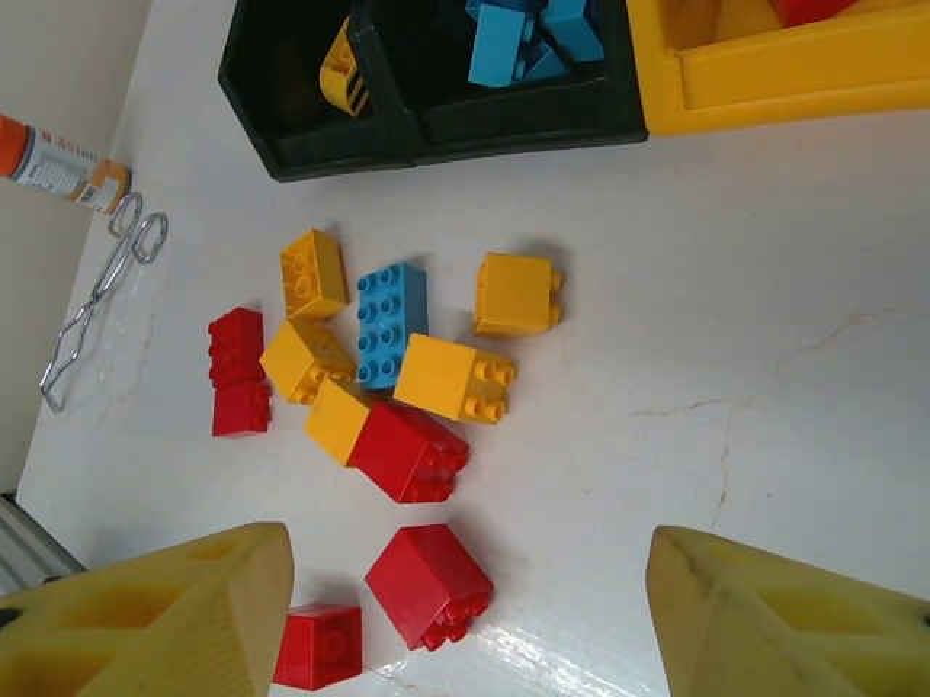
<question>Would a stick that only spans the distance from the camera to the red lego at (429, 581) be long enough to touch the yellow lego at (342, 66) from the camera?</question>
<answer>No.</answer>
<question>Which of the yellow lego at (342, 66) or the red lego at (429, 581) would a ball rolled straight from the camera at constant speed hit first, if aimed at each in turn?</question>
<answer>The red lego.</answer>
